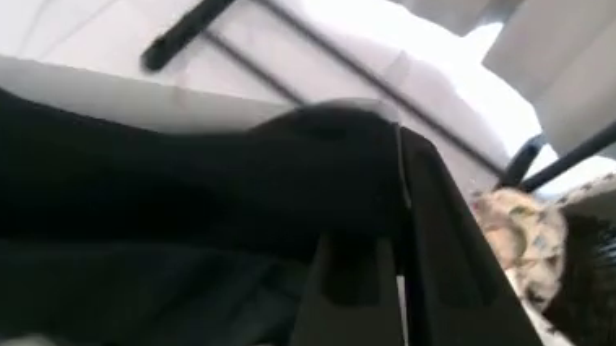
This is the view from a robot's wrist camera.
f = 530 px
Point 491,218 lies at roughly 56.7 centimeters from the camera.
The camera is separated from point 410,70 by 114.3 centimeters.
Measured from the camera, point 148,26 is 110.1 centimeters away.
